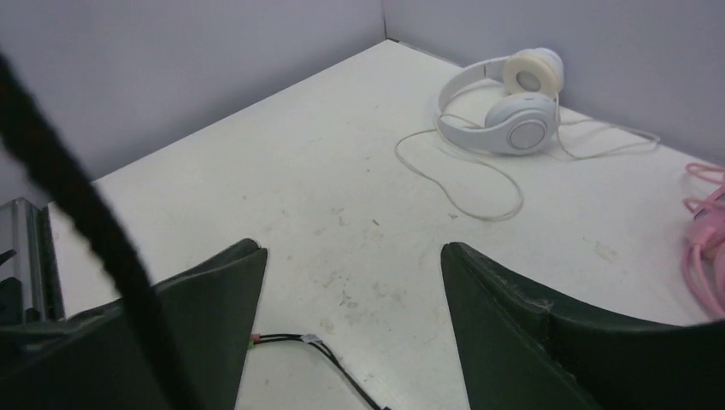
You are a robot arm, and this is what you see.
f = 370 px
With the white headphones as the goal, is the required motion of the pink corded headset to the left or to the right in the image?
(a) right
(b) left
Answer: (b)
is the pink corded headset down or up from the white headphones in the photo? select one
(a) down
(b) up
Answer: (a)
